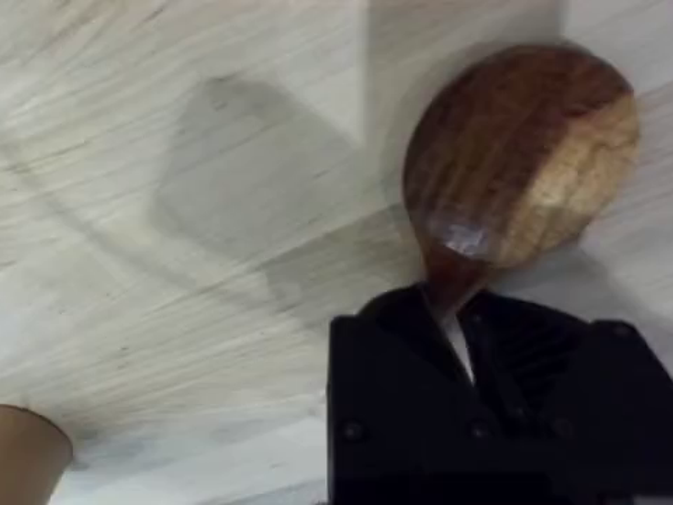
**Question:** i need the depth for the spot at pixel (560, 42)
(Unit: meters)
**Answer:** Approximately 0.158 m.

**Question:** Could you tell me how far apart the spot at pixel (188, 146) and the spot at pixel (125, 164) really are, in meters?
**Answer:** Approximately 0.025 m.

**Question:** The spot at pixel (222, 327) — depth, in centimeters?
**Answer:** Approximately 22.7 cm.

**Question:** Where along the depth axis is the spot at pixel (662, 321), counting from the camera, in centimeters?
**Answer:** Approximately 21.9 cm.

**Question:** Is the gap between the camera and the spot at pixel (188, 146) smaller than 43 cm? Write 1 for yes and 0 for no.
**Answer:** 1

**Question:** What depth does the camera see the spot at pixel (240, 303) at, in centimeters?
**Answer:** Approximately 21.9 cm.

